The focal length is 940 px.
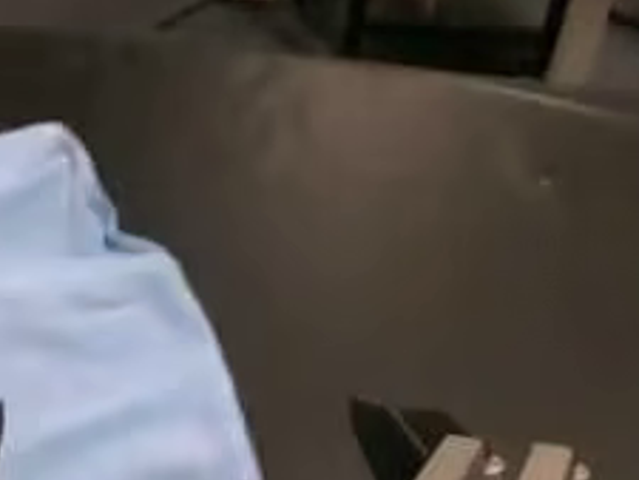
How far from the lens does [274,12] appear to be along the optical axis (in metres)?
2.592

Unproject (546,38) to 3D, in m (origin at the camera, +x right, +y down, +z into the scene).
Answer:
(0.539, -0.496, 2.413)

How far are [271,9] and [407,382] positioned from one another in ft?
7.630

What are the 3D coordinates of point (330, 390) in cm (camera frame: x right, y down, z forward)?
(0.3, 6.0, 38.4)

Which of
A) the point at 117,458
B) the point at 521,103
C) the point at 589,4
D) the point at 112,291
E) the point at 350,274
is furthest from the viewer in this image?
the point at 589,4

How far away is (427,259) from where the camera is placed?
46.1cm

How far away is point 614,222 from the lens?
1.665 ft

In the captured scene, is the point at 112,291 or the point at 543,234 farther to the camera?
the point at 543,234

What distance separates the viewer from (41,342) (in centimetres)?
36.7

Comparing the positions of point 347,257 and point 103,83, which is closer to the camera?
point 347,257

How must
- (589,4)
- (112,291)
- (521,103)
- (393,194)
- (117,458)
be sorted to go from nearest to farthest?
(117,458), (112,291), (393,194), (521,103), (589,4)

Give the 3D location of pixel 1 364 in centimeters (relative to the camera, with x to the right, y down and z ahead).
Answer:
(-12.6, 5.0, 35.6)

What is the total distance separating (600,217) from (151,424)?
275mm

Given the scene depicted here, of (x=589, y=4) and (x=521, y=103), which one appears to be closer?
(x=521, y=103)

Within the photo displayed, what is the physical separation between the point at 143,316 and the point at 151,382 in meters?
0.036

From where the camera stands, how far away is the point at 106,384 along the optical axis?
0.354 meters

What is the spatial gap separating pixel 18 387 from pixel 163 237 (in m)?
0.121

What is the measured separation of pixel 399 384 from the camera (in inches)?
15.48

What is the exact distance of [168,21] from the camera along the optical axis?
8.114 ft

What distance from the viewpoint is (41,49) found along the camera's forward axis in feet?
1.891

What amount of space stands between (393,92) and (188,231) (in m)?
0.195

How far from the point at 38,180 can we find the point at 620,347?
0.268 m

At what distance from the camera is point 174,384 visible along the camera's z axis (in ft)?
1.170
